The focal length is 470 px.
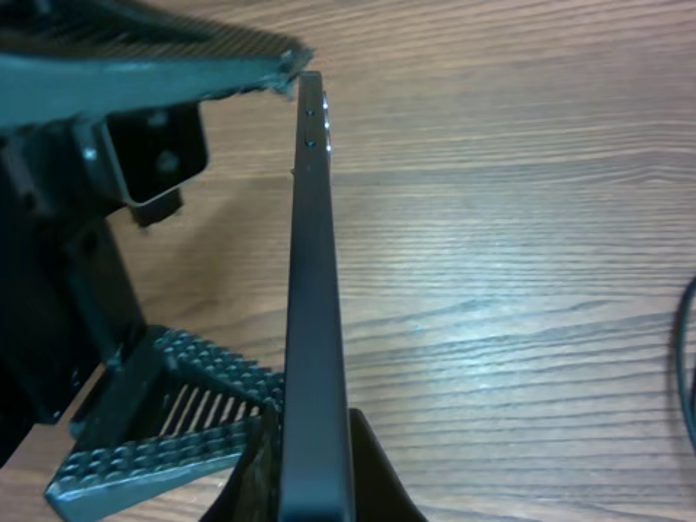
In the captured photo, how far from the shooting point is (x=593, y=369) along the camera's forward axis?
0.969 ft

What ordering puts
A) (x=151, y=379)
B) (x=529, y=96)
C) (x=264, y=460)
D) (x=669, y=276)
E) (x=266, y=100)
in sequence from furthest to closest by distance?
(x=266, y=100), (x=529, y=96), (x=669, y=276), (x=151, y=379), (x=264, y=460)

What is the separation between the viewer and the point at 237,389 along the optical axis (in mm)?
145

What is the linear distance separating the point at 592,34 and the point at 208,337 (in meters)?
0.356

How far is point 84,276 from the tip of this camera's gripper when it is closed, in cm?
9.3

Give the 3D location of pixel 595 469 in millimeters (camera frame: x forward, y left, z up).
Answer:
(282, -146, -123)

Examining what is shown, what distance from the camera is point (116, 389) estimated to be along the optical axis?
143 mm

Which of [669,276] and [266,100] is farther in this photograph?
[266,100]

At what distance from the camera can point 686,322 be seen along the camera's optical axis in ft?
0.967

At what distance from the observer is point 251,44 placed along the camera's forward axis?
0.247ft

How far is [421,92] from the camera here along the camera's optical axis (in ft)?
1.165

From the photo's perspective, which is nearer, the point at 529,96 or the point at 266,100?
the point at 529,96

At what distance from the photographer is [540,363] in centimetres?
30.0

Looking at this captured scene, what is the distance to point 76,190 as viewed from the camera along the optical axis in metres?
0.141

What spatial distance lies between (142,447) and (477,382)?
0.734 feet

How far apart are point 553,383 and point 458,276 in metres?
0.087

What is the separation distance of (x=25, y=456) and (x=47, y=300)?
270mm

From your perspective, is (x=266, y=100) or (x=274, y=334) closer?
(x=274, y=334)

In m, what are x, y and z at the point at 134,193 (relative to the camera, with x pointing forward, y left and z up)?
(0.168, 0.078, 0.025)

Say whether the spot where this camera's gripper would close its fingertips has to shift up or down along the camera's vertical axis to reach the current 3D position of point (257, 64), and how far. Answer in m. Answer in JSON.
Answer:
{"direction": "up", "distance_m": 0.065}

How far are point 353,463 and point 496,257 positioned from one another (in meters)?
0.271

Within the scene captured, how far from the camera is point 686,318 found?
11.59 inches

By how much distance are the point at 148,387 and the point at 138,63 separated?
0.362ft

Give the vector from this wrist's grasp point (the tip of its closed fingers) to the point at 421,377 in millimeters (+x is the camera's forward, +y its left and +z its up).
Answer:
(211, -51, -41)

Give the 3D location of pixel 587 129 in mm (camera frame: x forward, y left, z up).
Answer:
(333, -167, 92)

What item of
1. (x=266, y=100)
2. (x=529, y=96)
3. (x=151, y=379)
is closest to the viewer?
(x=151, y=379)

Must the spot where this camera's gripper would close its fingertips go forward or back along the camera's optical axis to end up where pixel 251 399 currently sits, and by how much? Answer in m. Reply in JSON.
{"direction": "forward", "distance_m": 0.048}
